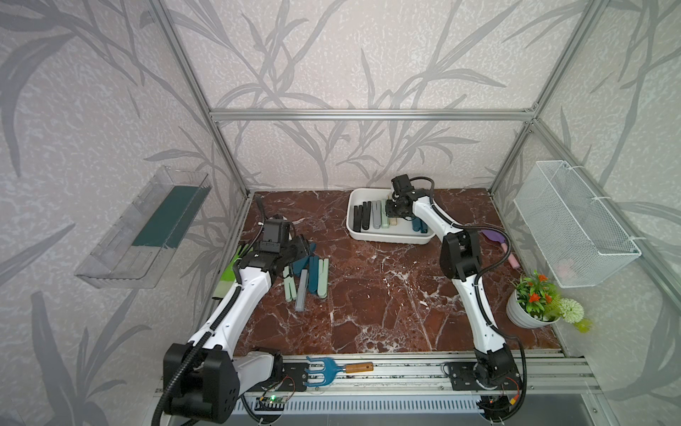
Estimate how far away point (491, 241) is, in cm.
104.3
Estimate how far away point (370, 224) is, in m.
1.10
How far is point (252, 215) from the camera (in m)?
1.15
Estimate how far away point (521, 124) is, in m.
1.01
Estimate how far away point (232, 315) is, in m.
0.46
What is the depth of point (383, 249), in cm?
102.9
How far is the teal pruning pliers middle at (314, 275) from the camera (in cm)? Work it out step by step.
Actual size ≈ 14.2 cm
Edges: (314, 256), (314, 294)
Size in the image = 294 − 256 = 38 px
Focal length ≈ 260 px
Distance from the camera = focal length × actual size ÷ size in the image = 260 × 14.2 ÷ 38 = 97.2 cm
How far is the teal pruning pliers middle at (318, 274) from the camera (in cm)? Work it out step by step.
Actual size ≈ 12.8 cm
Edges: (317, 291), (319, 256)
Size in the image = √((319 − 317)² + (291 − 256)²) = 35 px
Distance from the camera = focal length × actual size ÷ size in the image = 260 × 12.8 ÷ 35 = 95.1 cm
